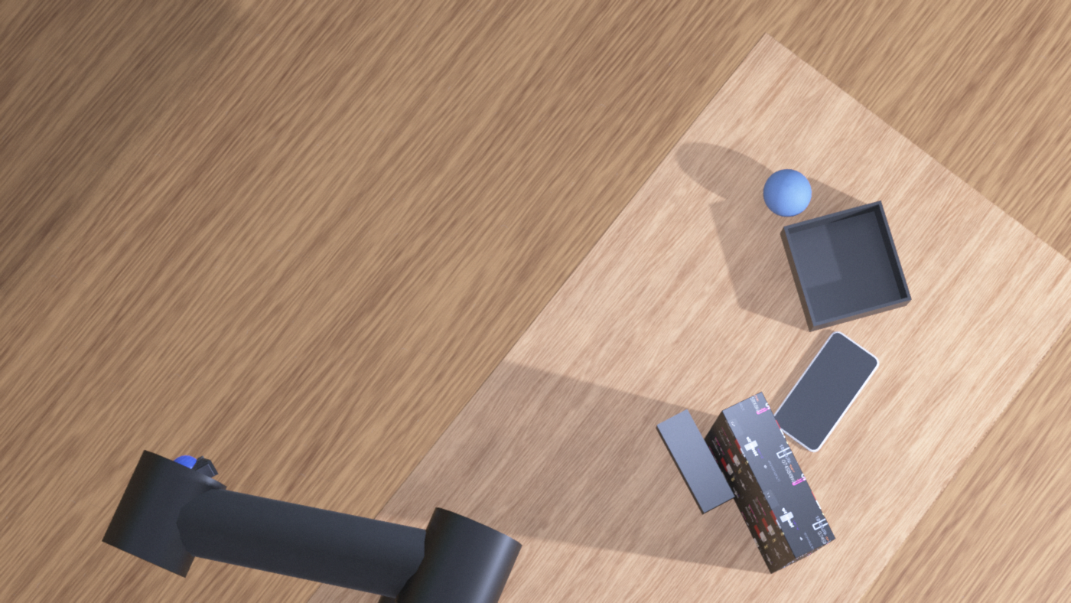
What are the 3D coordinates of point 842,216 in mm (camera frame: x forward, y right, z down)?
(3213, 425, -117)

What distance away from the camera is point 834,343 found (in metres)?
3.20

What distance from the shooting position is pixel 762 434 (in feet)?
9.50

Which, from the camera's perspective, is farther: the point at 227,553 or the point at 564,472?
the point at 564,472

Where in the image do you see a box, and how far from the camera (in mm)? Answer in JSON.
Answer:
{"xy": [767, 484], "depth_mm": 2884}

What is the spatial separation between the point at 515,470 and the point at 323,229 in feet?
3.71

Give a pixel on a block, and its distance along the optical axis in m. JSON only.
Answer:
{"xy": [695, 461], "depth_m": 3.142}

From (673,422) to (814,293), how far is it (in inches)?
10.71

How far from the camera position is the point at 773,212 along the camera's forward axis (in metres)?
3.21

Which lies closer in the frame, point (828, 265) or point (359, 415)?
point (828, 265)

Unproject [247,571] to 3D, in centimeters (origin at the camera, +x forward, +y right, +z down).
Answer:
(406.7, -50.5, 47.2)

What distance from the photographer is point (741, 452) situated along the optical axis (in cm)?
289.9

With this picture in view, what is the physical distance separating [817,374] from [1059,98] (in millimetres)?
1283

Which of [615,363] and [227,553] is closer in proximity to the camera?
[227,553]

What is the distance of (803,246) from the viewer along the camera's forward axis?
10.588 ft

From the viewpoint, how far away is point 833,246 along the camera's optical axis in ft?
10.59

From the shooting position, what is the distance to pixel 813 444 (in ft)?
10.40

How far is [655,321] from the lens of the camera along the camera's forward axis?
3.21 m

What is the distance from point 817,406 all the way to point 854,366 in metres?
0.08
